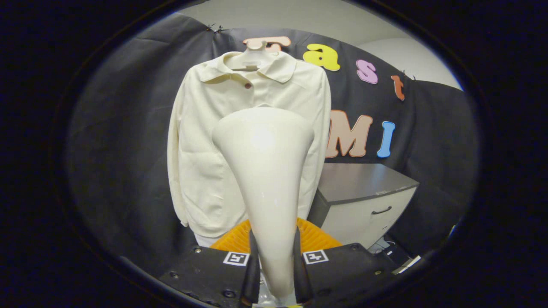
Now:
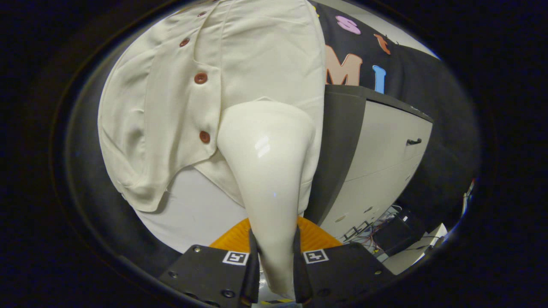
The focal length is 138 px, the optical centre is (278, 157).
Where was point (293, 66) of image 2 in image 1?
[299, 188]
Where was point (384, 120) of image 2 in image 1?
[345, 207]
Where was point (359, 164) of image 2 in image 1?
[327, 225]
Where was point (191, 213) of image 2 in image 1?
hidden
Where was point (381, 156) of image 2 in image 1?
[344, 221]
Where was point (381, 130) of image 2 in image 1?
[342, 211]
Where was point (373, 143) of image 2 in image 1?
[336, 217]
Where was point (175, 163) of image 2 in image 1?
[242, 219]
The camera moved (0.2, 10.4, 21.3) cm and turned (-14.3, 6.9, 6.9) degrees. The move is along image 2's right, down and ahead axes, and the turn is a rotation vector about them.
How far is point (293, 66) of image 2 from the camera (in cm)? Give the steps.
Match in image 1: (299, 188)
Lens distortion: too large to triangulate
Depth ≈ 10.9 cm
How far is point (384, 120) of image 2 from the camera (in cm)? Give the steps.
Match in image 1: (345, 207)
Lens distortion: too large to triangulate
Depth ≈ 14.0 cm
